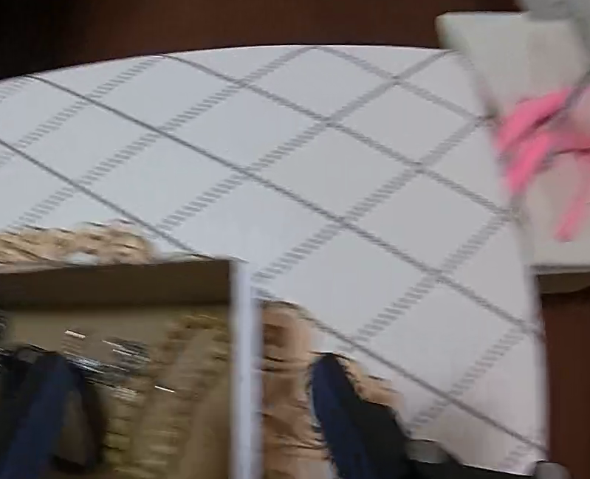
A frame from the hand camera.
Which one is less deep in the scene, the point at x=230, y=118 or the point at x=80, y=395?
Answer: The point at x=80, y=395
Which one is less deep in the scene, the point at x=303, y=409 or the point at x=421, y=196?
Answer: The point at x=303, y=409
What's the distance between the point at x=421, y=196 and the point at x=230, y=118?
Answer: 12.8 cm
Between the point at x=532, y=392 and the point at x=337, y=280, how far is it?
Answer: 13.8 cm
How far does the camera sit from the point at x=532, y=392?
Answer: 23.3 cm
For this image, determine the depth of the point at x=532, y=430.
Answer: 22.5 cm
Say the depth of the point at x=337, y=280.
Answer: 24.9 cm
